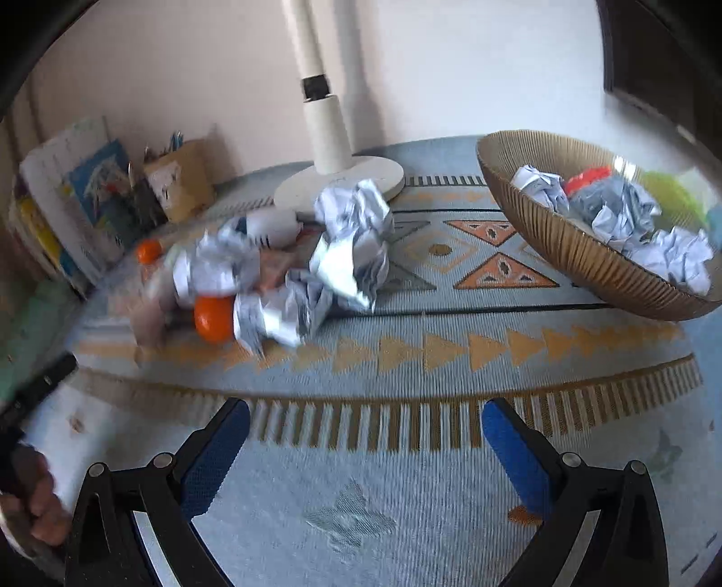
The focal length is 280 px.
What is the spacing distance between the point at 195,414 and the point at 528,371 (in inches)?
8.38

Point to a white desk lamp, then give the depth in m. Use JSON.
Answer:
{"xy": [334, 149], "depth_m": 0.291}

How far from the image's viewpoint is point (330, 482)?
12.2 centimetres

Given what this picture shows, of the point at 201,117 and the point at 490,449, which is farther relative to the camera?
the point at 201,117

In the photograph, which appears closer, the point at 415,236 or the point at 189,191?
the point at 415,236

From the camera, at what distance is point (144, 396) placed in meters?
0.17

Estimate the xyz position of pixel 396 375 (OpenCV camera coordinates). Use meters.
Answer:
(0.019, 0.032, 0.155)

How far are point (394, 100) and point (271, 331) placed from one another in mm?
349

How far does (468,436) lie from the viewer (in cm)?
12.6

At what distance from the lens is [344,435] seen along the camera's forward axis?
0.450 feet

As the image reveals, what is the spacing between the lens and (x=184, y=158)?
0.972 ft

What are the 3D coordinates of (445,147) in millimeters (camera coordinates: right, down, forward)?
(115, -242, 330)

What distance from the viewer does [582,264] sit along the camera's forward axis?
0.12 meters

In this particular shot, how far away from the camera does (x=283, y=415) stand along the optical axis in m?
0.15

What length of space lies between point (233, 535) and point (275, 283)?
6.65 inches

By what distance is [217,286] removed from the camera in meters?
0.16

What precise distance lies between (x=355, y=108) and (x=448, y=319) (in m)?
0.33

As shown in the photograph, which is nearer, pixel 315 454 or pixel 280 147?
pixel 315 454

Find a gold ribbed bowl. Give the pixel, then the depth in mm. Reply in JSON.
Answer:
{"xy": [582, 267], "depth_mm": 121}
